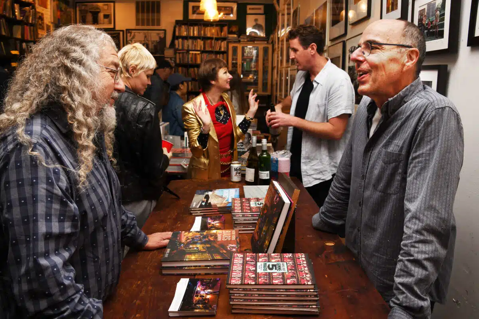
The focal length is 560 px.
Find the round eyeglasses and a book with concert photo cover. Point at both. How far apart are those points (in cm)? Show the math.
Round eyeglasses: at (371, 46), depth ≈ 185.3 cm
Book with concert photo cover: at (271, 271), depth ≈ 163.8 cm
Offset across the image ≈ 78.3 cm
Depth offset = 185.3 − 163.8 = 21.5 cm
Total distance = √(offset across the image² + depth offset²) = √(78.3² + 21.5²) = 81.2 cm
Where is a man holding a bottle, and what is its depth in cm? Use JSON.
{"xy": [315, 112], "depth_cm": 283.2}
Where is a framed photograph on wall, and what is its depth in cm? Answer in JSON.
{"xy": [352, 67], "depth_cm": 305.6}
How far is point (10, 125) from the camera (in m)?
1.552
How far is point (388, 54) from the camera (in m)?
1.823
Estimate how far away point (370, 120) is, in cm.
197.6
